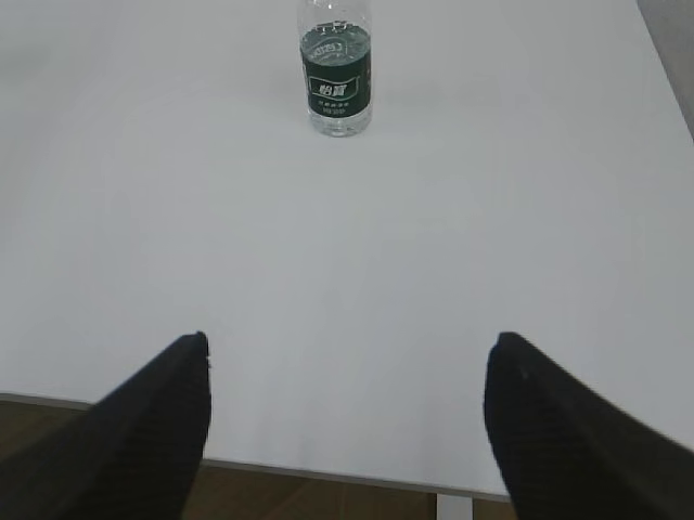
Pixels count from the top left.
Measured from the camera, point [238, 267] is 40 centimeters away.
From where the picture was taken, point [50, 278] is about 40 centimeters away.
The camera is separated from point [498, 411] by 11 centimeters.
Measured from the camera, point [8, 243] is 42 centimeters away.
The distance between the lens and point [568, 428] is 8 centimeters.
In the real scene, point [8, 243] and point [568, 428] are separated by 45 centimeters, point to point.
